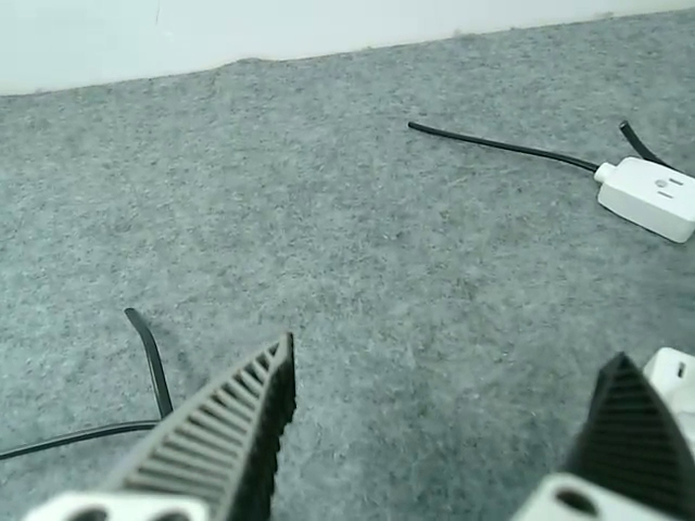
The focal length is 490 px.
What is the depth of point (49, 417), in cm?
23.4
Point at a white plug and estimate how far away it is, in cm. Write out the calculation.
Location: (649, 194)
Edges: (635, 222), (661, 166)
Span in the image = √((661 - 635)² + (222 - 166)²) = 62 px
True span ≈ 3.5 cm
Distance = focal length × true span / span in the image = 490 × 3.5 / 62 = 27.7 cm
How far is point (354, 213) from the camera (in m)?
0.30
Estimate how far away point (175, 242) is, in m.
0.30
